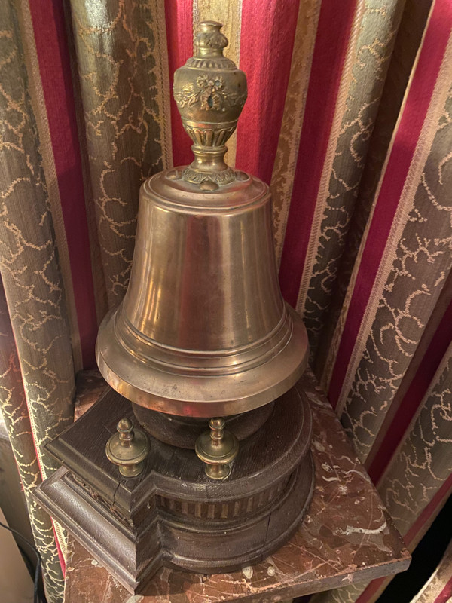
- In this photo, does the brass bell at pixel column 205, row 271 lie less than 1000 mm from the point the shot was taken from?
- yes
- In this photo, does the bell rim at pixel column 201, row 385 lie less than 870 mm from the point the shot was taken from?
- yes
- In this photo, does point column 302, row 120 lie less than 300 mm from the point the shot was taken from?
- no
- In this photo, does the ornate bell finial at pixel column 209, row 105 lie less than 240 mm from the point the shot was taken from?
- no
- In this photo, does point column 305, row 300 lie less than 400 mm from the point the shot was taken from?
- no
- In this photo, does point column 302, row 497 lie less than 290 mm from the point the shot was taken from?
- no
